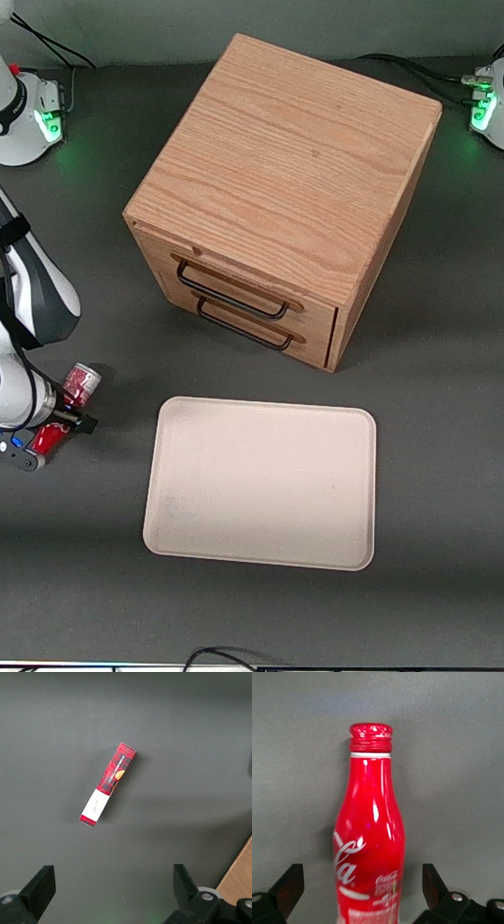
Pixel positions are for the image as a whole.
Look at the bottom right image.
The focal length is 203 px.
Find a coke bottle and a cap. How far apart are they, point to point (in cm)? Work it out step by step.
Coke bottle: pixel (368, 845), depth ≈ 11.7 cm
Cap: pixel (370, 737), depth ≈ 11.7 cm
Difference across the image ≈ 6.3 cm
Depth difference = 11.7 - 11.7 = 0.0 cm
Straight-line distance = √(difference across the image² + depth difference²) = √(6.3² + 0.0²) = 6.3 cm
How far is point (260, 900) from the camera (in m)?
0.10
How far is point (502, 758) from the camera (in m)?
0.16
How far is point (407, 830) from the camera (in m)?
0.17
